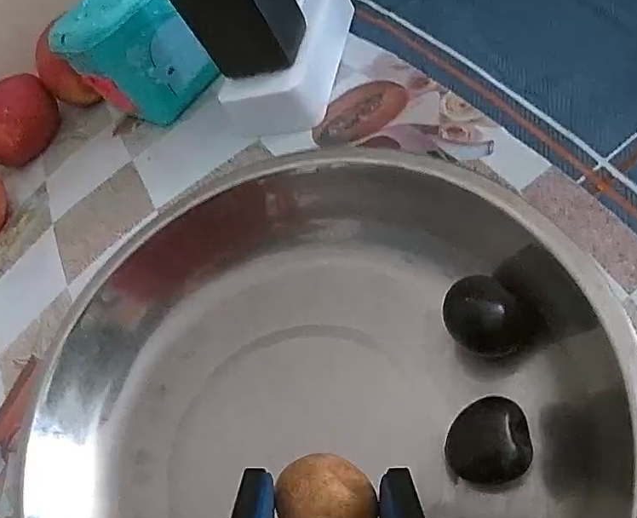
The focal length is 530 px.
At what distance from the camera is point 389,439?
171 millimetres

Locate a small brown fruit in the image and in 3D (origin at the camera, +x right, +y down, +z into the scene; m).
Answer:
(328, 503), at (0.002, 0.056, 0.110)

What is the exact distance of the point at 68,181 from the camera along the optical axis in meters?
0.33

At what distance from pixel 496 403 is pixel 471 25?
0.711 feet

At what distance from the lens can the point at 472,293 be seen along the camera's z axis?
159 millimetres

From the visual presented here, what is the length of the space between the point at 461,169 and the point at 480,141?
0.06 m

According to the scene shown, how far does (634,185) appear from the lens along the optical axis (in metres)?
0.18

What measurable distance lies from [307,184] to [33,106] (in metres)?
0.28

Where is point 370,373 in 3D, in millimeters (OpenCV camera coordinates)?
(19, 41, 186)

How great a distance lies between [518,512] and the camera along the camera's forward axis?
0.462 feet

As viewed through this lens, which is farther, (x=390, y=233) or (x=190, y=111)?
(x=190, y=111)

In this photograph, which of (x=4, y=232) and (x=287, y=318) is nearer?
(x=287, y=318)

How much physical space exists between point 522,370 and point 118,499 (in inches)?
6.69

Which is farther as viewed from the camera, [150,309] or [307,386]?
[150,309]

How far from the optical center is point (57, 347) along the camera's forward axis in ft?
0.68

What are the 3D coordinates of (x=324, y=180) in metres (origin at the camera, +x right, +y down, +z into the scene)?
(0.002, -0.031, 0.203)

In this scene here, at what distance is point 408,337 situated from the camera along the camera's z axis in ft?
0.61

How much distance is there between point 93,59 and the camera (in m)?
0.27
